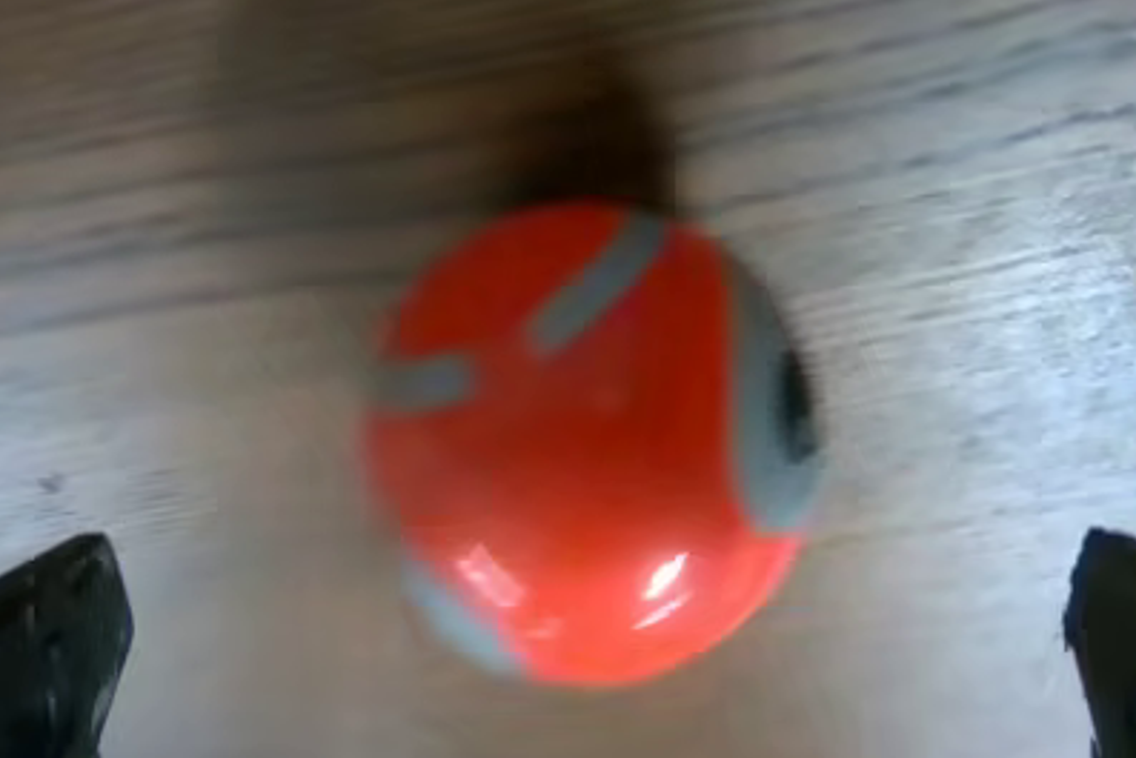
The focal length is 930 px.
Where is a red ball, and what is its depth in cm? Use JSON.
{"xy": [593, 447], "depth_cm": 9.2}
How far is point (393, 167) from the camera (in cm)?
13.4
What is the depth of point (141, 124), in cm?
13.1
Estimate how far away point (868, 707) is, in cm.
19.4
